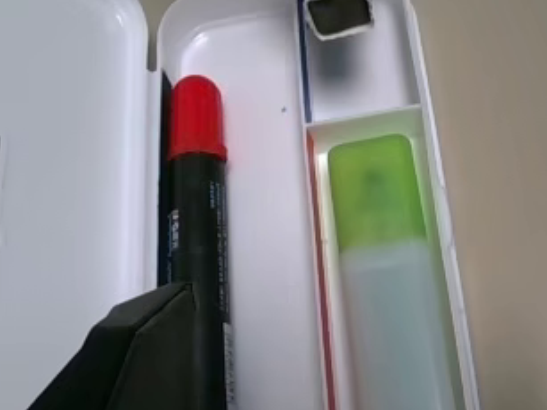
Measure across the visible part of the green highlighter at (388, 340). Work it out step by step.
Real size ≈ 2.7 cm
Opposite edges: (350, 345), (443, 335)
Size in the image = √((443 − 350)² + (345 − 335)²) = 94 px
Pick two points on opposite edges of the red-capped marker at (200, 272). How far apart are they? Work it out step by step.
Real size ≈ 1.6 cm
Opposite edges: (169, 274), (226, 272)
Size in the image = √((226 − 169)² + (274 − 272)²) = 57 px
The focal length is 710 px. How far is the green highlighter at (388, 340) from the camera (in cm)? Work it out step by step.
Depth = focal length × real size ÷ size in the image = 710 × 2.7 ÷ 94 = 20.4 cm
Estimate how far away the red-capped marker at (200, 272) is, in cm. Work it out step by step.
Depth = focal length × real size ÷ size in the image = 710 × 1.6 ÷ 57 = 19.9 cm
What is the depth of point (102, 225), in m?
0.206
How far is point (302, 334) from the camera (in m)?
0.205
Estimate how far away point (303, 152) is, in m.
0.223
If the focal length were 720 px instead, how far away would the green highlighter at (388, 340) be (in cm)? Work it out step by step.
Depth = focal length × real size ÷ size in the image = 720 × 2.7 ÷ 94 = 20.7 cm
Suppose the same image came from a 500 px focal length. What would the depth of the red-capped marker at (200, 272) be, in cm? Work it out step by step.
Depth = focal length × real size ÷ size in the image = 500 × 1.6 ÷ 57 = 14.0 cm
